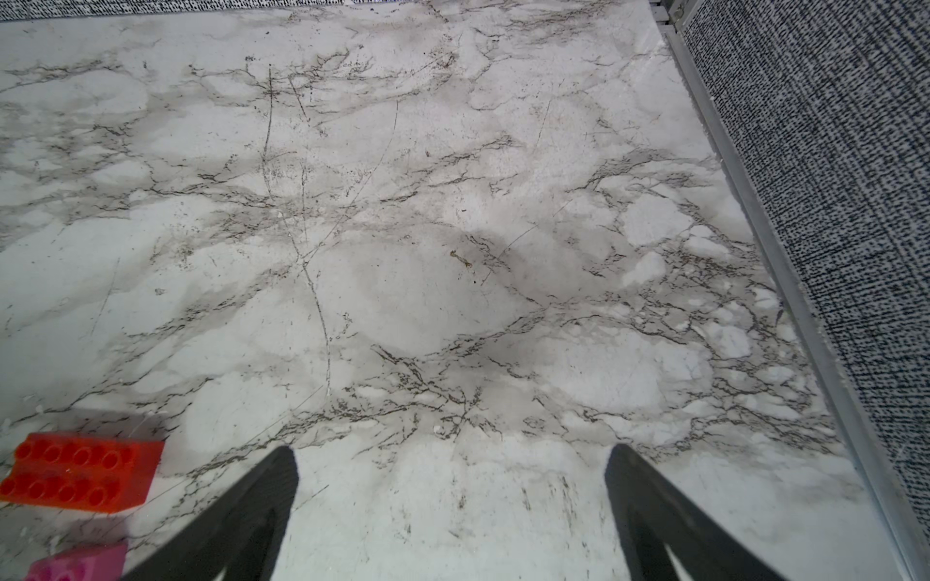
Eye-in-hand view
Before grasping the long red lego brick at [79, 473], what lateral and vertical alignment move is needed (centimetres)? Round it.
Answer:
left 21 / down 8
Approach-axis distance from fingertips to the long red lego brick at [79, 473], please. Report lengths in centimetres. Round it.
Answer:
5
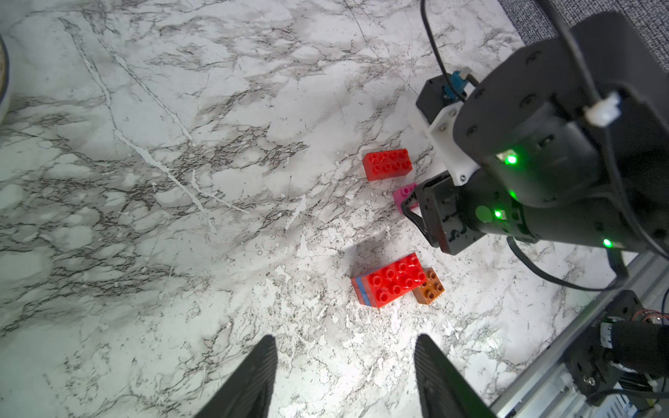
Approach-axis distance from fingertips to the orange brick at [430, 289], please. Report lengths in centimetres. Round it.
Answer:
15
